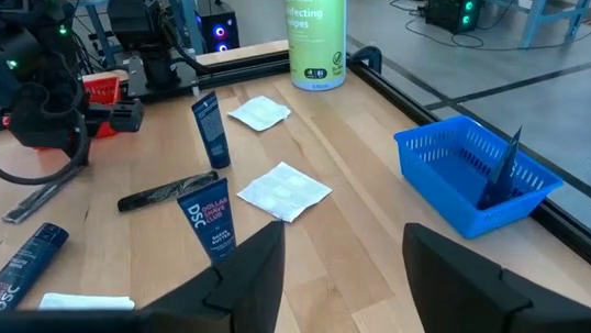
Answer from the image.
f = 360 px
Which has the lower depth value, point (316,214) or point (301,119)?
Point (316,214), by the look of it.

I need to know if point (410,17) is closer than 220 centimeters to the camera. Answer yes or no.
No.

Point (419,98) closer than 100 centimeters to the lens? Answer yes or no.
No.

For this image, determine the depth of point (124,176). Measure in centimetres. Roughly is fine.
Roughly 50 centimeters.

